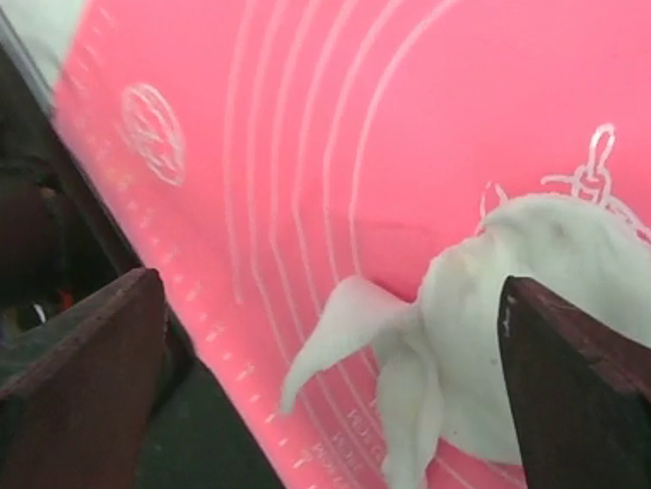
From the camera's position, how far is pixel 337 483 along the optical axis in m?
0.264

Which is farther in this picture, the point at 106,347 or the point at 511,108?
the point at 511,108

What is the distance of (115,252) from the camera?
0.323m

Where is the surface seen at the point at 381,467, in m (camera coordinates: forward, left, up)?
(0.238, -0.018, -0.070)

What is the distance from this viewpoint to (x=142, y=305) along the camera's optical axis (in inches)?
5.24

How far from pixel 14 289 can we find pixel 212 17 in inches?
5.86

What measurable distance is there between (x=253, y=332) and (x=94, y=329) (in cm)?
17.1

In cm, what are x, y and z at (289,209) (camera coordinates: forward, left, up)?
(25.1, 1.2, 1.2)

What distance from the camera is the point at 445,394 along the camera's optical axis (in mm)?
215

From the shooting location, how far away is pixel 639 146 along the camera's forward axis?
6.62 inches

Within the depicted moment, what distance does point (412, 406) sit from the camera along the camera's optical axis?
0.726 ft

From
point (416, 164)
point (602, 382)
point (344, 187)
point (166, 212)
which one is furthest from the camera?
point (166, 212)

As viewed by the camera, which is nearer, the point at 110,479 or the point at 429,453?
the point at 110,479

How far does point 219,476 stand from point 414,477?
111 millimetres

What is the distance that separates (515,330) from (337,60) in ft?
0.387

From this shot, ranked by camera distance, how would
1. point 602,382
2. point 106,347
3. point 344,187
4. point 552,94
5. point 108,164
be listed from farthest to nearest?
point 108,164 → point 344,187 → point 552,94 → point 106,347 → point 602,382

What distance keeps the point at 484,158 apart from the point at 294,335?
101mm

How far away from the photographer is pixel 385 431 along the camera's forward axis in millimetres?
234

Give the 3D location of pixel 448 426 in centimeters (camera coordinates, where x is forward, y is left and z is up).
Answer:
(21.9, -3.6, -5.3)

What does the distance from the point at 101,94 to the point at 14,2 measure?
3.19 inches

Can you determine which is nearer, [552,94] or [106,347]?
[106,347]

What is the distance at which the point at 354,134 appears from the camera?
0.226m

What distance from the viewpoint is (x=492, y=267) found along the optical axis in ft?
0.645
